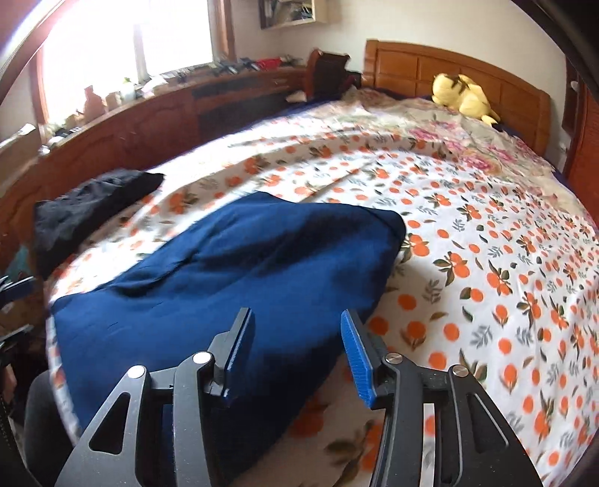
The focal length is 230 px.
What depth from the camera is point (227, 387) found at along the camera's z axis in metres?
0.064

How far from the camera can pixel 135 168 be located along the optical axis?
0.809 metres

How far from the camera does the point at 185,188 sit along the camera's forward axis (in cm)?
34.1

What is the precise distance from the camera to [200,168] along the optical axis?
0.448m

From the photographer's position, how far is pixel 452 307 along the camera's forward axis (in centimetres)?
18.0

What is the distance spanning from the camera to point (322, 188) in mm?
345

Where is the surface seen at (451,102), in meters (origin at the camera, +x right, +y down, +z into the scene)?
(0.829, -0.838, 0.860)

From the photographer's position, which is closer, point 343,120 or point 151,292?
point 151,292

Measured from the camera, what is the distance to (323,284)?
0.166m

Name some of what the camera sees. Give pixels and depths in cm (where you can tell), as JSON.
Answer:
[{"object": "black garment", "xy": [86, 210]}, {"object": "navy garment", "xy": [243, 281], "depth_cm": 17.8}]

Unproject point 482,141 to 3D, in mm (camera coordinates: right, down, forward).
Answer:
(769, -482, 664)

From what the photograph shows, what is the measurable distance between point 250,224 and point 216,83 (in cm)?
119.4

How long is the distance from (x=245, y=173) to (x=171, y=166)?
10.12 inches

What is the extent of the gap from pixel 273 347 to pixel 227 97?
4.404ft

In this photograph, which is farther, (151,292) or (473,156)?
(473,156)

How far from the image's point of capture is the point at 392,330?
17.2 cm

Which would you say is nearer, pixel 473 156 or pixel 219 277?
pixel 219 277

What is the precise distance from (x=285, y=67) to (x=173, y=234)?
73.48 inches
